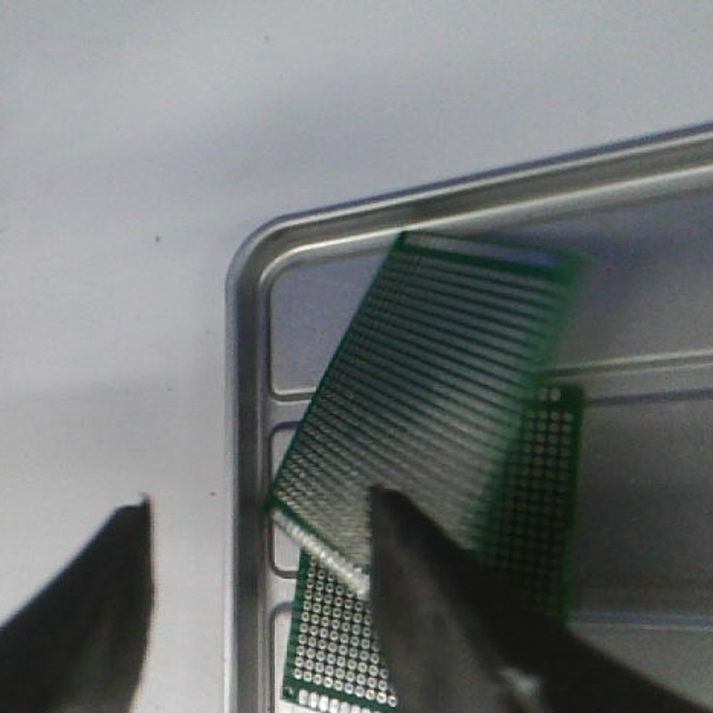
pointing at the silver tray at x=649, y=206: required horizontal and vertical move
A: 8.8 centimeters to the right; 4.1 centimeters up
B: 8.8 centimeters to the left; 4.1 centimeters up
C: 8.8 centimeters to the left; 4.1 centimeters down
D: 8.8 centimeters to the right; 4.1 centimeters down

A

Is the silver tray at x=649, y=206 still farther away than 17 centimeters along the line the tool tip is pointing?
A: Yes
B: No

B

